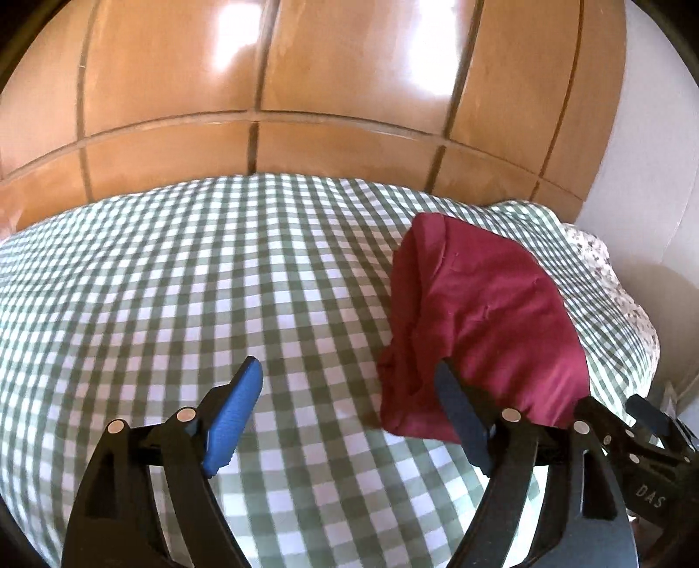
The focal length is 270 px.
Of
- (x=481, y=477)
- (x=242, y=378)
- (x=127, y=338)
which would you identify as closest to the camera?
(x=242, y=378)

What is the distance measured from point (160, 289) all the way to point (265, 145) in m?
0.335

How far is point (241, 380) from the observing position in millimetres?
92

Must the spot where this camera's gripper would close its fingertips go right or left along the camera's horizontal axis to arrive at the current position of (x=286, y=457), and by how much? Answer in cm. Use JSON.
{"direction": "left", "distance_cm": 3.9}

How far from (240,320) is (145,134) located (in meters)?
0.438

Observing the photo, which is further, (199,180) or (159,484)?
(199,180)

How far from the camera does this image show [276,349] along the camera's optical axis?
0.698 feet

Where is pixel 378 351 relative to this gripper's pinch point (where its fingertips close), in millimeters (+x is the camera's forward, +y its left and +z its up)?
(96, -27, -15)

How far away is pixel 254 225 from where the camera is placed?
340mm

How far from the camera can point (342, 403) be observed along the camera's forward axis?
0.186 m

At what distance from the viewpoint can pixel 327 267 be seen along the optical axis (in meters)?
0.303

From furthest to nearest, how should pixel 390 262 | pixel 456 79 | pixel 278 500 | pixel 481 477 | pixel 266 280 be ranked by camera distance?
pixel 456 79, pixel 390 262, pixel 266 280, pixel 481 477, pixel 278 500

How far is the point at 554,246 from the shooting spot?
518 mm

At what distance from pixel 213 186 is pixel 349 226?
0.247 meters

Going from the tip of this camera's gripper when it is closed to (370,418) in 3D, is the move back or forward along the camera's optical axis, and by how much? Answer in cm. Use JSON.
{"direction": "forward", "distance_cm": 5.0}

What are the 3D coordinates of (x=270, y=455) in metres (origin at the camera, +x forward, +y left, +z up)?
(0.149, 0.050, -0.106)

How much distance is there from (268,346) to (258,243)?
0.504 feet

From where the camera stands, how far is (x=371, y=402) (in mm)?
190

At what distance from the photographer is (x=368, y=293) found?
28.0 centimetres

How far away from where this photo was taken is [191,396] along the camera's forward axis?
167 millimetres

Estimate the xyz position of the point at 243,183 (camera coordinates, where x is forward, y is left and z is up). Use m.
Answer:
(0.411, 0.177, 0.188)

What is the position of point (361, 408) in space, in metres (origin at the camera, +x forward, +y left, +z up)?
(0.185, -0.010, -0.085)

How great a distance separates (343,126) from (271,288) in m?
0.363

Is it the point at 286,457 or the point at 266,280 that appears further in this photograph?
the point at 266,280

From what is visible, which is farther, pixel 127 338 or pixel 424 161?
pixel 424 161

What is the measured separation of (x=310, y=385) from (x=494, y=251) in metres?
0.239

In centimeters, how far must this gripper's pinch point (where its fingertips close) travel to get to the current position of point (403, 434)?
8.4
